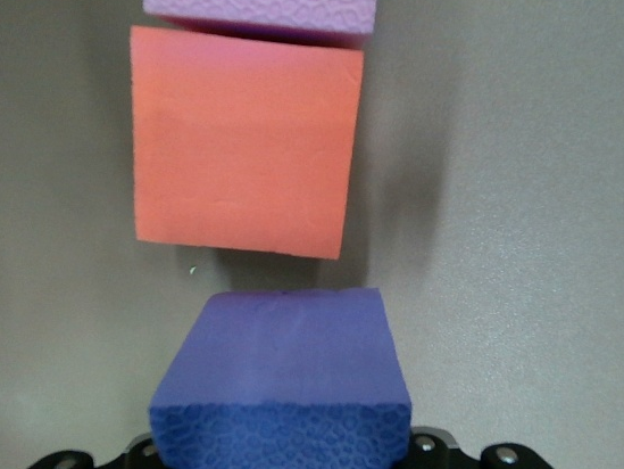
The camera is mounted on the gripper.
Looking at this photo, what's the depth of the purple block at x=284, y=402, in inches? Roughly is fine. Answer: Around 4 in.
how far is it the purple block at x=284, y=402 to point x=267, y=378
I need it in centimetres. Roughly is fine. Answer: Around 1 cm.
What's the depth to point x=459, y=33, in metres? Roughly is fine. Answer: Around 0.16 m.
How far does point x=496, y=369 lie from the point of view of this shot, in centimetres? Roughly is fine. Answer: Around 20 cm.
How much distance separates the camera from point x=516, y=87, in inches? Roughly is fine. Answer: Around 6 in.
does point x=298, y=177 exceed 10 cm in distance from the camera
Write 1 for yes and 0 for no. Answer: 1
